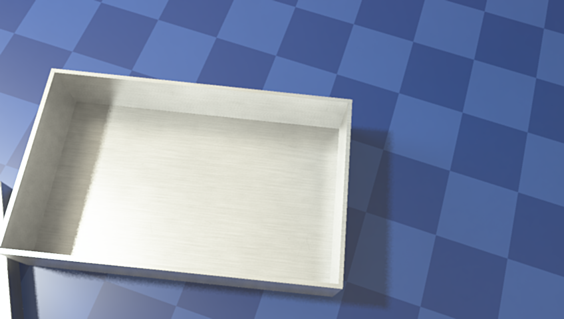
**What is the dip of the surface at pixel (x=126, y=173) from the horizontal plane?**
0°

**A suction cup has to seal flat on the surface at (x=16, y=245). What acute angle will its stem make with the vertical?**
90°

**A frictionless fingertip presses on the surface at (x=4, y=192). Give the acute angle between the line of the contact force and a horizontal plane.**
1°

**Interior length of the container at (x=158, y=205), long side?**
20.6 centimeters

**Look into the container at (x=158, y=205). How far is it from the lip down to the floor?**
4.3 centimeters

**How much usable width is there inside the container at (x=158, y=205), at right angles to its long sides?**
12.4 centimeters

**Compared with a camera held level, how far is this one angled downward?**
68°

